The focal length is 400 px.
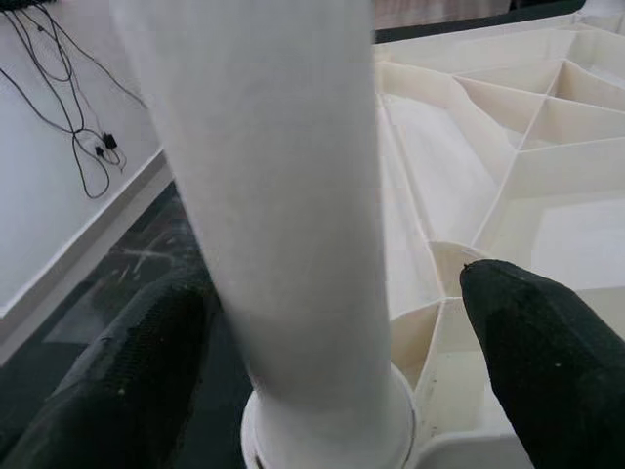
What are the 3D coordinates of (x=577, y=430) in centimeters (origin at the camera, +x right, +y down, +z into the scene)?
(4.0, 3.0, 6.0)

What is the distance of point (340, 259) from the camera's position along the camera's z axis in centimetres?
6.5

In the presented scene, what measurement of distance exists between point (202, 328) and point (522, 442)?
2.56 inches

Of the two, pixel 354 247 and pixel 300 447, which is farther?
pixel 300 447

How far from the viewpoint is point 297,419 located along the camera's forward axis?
8.7cm

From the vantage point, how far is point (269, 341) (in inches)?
2.99

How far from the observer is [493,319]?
0.082 meters

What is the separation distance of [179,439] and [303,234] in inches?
1.79

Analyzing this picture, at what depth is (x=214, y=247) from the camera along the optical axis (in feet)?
0.226

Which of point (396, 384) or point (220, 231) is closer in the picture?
point (220, 231)

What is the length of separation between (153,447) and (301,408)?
0.031m

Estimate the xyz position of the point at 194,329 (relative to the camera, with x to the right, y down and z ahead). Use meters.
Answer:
(-0.024, 0.019, 0.079)

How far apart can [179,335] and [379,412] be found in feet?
0.164

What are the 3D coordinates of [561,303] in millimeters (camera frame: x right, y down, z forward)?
(44, 12, 71)

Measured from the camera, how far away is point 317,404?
83 mm

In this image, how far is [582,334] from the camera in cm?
6.4

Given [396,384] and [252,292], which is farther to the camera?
[396,384]

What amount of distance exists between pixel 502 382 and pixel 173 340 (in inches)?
2.50

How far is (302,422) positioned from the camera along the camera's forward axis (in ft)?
0.285

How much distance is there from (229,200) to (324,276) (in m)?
0.020

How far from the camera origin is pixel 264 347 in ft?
0.256
